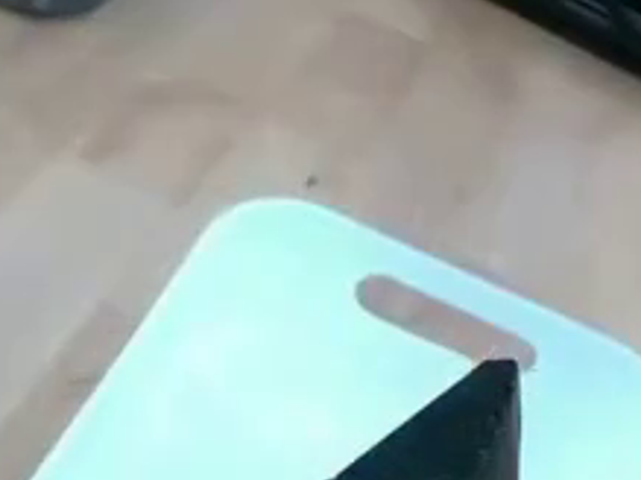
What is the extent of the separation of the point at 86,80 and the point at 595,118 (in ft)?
0.80

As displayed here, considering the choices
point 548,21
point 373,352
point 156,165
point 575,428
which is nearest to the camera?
point 575,428

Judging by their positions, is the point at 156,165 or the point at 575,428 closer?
the point at 575,428

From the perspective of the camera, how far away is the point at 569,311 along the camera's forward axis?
1.268ft

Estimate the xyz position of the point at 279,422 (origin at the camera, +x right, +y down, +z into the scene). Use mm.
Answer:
(-11, 57, 309)

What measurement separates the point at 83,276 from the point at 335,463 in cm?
10.8

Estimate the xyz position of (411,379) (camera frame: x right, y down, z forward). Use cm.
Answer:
(2.9, 4.4, 30.2)

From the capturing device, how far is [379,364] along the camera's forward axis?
304 mm

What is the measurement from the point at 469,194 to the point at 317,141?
6.9 cm

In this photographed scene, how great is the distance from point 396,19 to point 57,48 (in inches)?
6.49

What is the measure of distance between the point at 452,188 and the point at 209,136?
103 millimetres

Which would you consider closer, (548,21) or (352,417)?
(352,417)

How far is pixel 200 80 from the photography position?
42.7 cm

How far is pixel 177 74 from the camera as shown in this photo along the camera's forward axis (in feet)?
1.40

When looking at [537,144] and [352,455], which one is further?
[537,144]

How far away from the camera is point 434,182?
1.378 feet

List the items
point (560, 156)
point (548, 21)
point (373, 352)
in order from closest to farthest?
1. point (373, 352)
2. point (560, 156)
3. point (548, 21)

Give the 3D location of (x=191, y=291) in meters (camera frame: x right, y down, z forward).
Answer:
(-0.031, 0.013, 0.261)

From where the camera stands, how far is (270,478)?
29.9cm

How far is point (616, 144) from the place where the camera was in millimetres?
472

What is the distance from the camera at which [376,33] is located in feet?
1.58

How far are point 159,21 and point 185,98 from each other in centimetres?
4.8

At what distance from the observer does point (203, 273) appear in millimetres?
265
